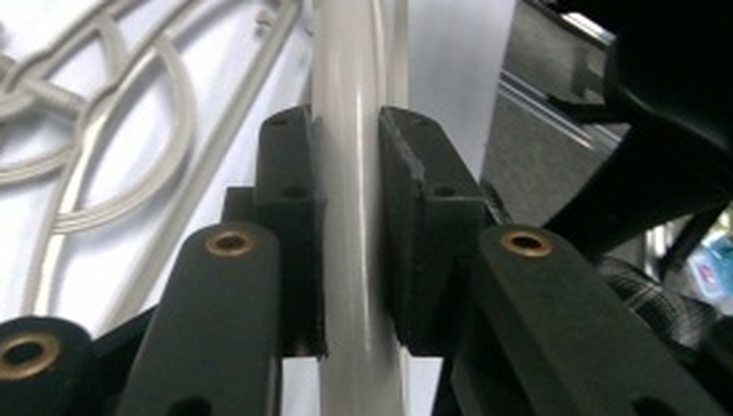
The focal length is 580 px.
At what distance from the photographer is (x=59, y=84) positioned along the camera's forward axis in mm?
279

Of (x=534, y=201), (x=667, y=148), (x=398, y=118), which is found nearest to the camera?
(x=398, y=118)

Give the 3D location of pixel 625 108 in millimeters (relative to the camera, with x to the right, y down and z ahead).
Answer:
(176, -69, 414)

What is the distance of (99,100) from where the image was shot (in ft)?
0.912

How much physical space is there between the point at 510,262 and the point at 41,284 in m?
0.229

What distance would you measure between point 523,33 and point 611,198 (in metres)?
1.251

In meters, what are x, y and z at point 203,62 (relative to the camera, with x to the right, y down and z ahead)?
(-0.094, -0.084, 0.327)

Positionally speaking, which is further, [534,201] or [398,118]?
[534,201]

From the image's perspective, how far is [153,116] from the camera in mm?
298

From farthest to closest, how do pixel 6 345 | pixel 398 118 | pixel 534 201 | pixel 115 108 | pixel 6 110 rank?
pixel 534 201
pixel 115 108
pixel 6 110
pixel 398 118
pixel 6 345

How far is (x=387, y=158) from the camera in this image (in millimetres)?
106

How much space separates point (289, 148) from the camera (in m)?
0.103

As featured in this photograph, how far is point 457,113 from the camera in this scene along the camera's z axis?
0.409 m

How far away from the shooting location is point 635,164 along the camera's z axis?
48.6 cm

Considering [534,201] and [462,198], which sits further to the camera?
[534,201]

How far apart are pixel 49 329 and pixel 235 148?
258 mm

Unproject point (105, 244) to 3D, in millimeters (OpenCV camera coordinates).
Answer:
(-123, 17, 260)

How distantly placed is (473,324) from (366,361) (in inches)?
0.78

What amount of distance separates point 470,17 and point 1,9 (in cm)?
32.3

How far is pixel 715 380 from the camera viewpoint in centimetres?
6.8

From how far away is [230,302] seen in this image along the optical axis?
0.068 m

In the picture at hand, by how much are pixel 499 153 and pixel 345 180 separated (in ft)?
4.296
